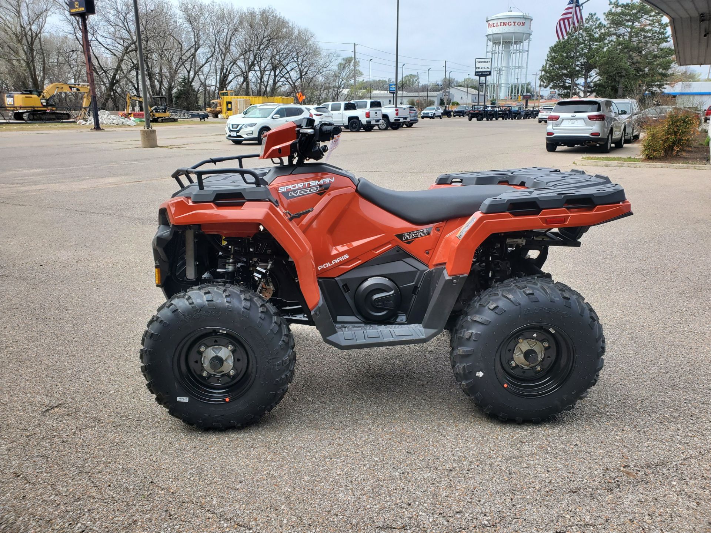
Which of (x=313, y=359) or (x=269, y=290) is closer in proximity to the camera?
(x=269, y=290)

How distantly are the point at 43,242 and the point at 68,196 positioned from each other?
372 cm

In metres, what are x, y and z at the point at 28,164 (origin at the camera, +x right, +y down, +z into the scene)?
(-9.23, -2.87, 15.30)

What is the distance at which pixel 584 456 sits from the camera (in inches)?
108

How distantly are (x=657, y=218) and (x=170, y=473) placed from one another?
8.29m

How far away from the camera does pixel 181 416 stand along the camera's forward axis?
2.94 metres

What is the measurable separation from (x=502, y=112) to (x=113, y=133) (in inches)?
1703

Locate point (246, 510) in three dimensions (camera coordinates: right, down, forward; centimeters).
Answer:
(-48, 108, 240)

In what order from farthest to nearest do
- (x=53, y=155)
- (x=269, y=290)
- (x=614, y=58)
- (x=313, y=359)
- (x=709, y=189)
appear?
(x=614, y=58)
(x=53, y=155)
(x=709, y=189)
(x=313, y=359)
(x=269, y=290)

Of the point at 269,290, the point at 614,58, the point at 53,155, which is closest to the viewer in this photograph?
the point at 269,290

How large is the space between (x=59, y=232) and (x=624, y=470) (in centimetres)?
767

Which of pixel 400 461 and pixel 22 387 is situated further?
pixel 22 387

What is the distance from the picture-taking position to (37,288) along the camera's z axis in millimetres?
5469

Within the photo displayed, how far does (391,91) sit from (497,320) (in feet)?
243

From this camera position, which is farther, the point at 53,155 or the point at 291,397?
the point at 53,155

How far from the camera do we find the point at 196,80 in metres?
79.6

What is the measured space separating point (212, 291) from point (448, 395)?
1.60 m

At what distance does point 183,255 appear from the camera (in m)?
3.48

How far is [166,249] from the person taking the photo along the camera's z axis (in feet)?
10.8

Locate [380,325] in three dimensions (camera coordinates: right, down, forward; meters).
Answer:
(0.15, 0.35, 3.24)

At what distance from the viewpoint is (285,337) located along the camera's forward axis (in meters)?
2.91

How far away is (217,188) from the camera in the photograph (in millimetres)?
3059

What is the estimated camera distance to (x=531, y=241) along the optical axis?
3271mm
